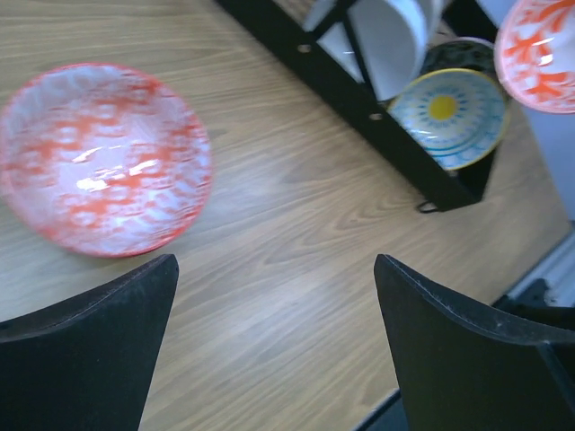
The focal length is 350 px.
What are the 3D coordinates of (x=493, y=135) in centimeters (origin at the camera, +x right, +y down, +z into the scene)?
(22.3, -9.3, 38.1)

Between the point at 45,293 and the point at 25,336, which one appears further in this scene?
the point at 45,293

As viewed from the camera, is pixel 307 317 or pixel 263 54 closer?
pixel 307 317

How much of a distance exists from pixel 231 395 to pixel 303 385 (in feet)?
0.228

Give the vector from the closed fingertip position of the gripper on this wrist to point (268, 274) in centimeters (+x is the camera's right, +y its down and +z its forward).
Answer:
(-1.4, 3.2, 17.9)

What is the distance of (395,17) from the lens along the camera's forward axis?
11.68 inches

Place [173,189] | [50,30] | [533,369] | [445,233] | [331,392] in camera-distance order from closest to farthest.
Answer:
[533,369]
[173,189]
[50,30]
[331,392]
[445,233]

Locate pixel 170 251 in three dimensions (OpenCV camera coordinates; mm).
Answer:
(-98, 26, 289)

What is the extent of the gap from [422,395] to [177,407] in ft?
0.767

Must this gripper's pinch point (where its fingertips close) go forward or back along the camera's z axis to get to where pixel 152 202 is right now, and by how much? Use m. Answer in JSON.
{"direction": "forward", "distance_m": 0.104}

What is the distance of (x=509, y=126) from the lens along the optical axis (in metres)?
0.589

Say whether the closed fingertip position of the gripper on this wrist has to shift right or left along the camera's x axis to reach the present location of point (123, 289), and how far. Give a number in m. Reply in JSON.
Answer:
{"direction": "left", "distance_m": 0.043}

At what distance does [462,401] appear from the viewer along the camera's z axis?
7.5cm

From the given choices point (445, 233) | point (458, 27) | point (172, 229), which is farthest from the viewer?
point (458, 27)

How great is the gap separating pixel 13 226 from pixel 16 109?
0.096 metres

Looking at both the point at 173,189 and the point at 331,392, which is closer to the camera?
the point at 173,189

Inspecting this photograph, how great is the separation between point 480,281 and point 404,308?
429mm

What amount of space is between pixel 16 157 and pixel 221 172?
6.19 inches

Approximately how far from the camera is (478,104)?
1.274 ft

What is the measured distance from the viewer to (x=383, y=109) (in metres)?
0.338

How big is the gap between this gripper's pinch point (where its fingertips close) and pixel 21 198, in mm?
147

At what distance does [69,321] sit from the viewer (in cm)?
8.1

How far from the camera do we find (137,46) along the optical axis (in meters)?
0.309

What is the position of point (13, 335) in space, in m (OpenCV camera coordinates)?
(-0.056, 0.023, 0.070)

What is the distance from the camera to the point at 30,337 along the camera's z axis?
6.8 centimetres

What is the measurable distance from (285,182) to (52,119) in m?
0.201

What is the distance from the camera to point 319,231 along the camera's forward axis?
36.5 cm
